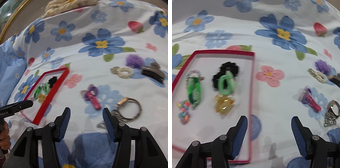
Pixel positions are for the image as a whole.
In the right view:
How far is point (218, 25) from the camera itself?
1.215 feet

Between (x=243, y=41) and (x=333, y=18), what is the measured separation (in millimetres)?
658

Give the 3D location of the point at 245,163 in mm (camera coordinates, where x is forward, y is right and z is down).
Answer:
(120, -21, 122)

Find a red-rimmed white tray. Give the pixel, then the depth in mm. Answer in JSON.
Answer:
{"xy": [250, 89], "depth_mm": 241}

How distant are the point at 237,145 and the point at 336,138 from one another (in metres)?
0.229

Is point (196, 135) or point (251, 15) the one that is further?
point (251, 15)

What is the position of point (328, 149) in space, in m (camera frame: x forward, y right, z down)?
(0.051, 0.057, 0.052)

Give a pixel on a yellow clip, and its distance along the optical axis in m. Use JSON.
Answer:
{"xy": [223, 105], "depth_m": 0.186}

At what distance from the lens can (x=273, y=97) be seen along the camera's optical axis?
240 millimetres

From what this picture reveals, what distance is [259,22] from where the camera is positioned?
1.420ft

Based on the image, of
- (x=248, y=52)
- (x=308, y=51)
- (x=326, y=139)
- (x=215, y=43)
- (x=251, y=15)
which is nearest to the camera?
(x=326, y=139)

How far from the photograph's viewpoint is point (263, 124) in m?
0.190

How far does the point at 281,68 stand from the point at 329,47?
489 millimetres

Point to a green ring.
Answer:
(226, 78)

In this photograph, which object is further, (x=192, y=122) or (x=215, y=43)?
(x=215, y=43)

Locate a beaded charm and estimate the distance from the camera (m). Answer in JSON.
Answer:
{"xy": [183, 112], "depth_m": 0.173}

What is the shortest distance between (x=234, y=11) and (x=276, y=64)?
33.4cm

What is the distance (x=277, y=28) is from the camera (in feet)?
1.480

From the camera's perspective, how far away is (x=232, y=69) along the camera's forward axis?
253 mm

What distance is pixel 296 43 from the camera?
0.433 metres

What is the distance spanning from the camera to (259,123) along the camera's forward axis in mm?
190
